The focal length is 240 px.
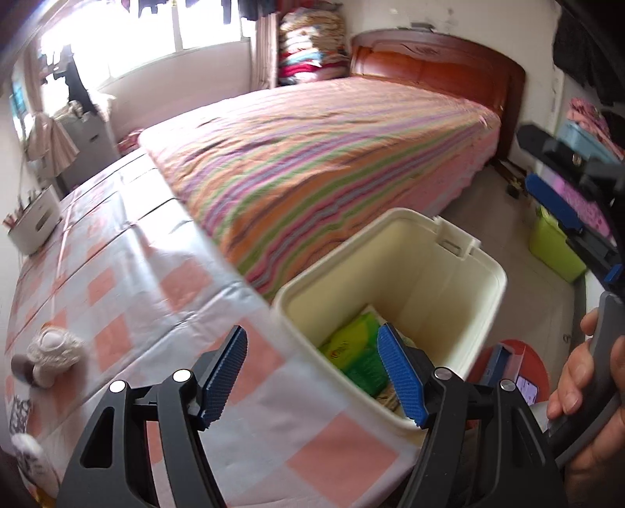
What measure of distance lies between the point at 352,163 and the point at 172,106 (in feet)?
8.28

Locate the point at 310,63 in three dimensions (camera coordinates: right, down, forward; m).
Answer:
(-0.019, -1.989, 1.749)

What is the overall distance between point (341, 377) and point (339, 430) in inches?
1.55

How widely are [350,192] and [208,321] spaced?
31.4cm

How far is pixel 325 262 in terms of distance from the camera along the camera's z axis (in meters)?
0.23

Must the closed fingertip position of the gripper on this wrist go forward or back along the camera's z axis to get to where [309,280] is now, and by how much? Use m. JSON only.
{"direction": "forward", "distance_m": 0.089}

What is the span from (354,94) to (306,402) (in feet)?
4.31

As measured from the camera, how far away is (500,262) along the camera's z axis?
81.0cm

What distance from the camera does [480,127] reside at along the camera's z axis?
32.87 inches

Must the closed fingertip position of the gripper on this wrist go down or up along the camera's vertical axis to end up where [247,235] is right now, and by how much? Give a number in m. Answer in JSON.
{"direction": "up", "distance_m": 0.074}

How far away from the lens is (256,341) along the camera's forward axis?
0.607 ft

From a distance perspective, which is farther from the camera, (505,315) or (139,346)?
(505,315)

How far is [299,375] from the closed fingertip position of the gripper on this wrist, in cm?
5.9

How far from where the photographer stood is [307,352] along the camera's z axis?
0.566 feet

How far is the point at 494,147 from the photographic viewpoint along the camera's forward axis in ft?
3.94

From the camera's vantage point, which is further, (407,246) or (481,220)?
(481,220)

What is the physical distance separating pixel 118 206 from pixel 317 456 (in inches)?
21.68

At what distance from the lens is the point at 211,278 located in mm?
232

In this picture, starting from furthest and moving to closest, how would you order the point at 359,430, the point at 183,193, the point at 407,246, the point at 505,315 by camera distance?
1. the point at 505,315
2. the point at 183,193
3. the point at 407,246
4. the point at 359,430

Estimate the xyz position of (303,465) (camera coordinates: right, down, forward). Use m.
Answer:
(-0.006, 0.134, 0.119)

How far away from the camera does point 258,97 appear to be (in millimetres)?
1032

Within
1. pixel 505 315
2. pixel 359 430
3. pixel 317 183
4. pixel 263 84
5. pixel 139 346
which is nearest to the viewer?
pixel 359 430

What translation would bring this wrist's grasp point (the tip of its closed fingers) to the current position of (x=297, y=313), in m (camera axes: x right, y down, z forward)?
(-0.014, 0.010, 0.090)

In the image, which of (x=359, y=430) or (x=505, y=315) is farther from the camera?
(x=505, y=315)

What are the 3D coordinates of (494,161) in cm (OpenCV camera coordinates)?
(144.1, -82.7, 135.8)

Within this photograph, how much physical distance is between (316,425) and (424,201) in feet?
2.25

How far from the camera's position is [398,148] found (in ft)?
1.54
